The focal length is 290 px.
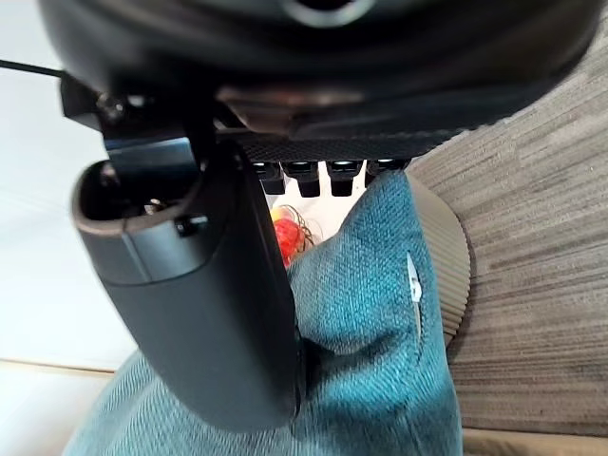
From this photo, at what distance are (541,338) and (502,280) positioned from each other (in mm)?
109

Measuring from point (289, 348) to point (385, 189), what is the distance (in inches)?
2.18

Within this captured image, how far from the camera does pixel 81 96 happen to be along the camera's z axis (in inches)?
1.88

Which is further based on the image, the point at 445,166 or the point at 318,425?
the point at 445,166

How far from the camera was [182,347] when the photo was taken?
0.194 ft

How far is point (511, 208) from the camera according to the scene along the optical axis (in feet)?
1.865

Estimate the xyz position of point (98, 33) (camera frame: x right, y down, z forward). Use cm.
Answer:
(-2.9, -2.7, 3.9)

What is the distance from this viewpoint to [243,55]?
42mm

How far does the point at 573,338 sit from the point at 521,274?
12.1 centimetres

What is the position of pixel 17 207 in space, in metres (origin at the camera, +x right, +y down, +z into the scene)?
(-0.723, -0.061, 0.702)

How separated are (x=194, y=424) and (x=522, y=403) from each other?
549mm

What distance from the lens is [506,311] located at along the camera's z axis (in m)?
0.506

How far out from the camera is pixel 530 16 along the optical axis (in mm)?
40

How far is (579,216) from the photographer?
1.592 feet

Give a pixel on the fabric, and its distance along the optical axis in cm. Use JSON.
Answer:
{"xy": [370, 286], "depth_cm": 8.7}

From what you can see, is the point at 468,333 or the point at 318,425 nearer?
the point at 318,425

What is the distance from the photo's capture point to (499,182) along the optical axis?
0.603 m

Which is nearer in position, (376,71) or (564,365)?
(376,71)
